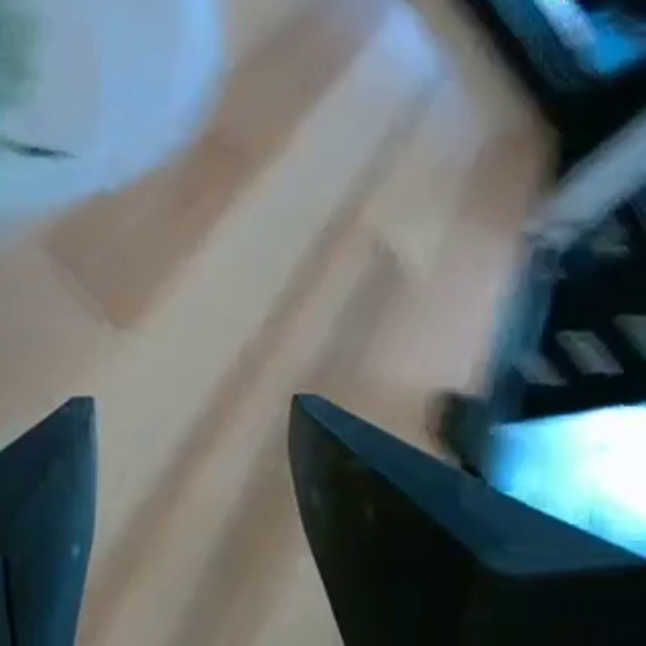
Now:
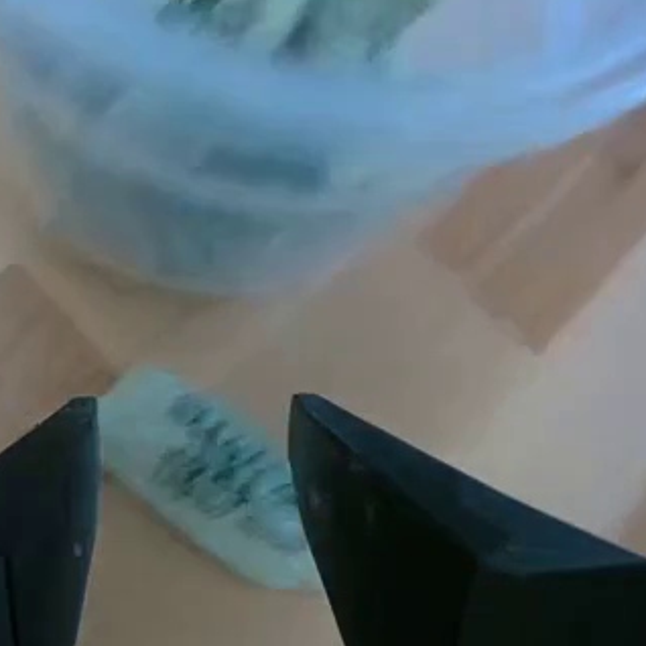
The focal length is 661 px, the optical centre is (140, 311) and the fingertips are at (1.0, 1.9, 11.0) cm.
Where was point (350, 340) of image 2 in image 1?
out of view
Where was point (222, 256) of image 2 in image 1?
out of view
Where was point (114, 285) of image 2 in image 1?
out of view
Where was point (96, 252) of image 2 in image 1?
out of view
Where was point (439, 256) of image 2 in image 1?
[53, 254]
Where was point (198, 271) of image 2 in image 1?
out of view
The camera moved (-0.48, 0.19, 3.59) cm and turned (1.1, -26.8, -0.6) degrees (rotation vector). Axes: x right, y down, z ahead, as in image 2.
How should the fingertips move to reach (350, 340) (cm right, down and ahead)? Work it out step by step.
In image 1: out of view, so can't triangulate
Depth ≈ 14.3 cm
Right of the camera = (x - centre x) · depth / focal length = (350 - 140) · 14.3 / 661 = 4.5 cm
Down from the camera = (y - centre y) · depth / focal length = (340 - 311) · 14.3 / 661 = 0.6 cm
From the fingertips = (right, down, depth) - fingertips = (4.5, 0.6, 14.3) - (1.0, 1.9, 11.0) = (3.5, -1.3, 3.3) cm
If I closed now, would that point be between the fingertips? no
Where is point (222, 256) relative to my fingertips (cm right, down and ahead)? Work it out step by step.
In image 1: out of view, so can't triangulate
Depth ≈ 13.3 cm
Right of the camera = (x - centre x) · depth / focal length = (222 - 140) · 13.3 / 661 = 1.6 cm
Down from the camera = (y - centre y) · depth / focal length = (256 - 311) · 13.3 / 661 = -1.1 cm
From the fingertips = (right, down, depth) - fingertips = (1.6, -1.1, 13.3) - (1.0, 1.9, 11.0) = (0.6, -3.0, 2.3) cm
If I closed now, would that point be between the fingertips? no
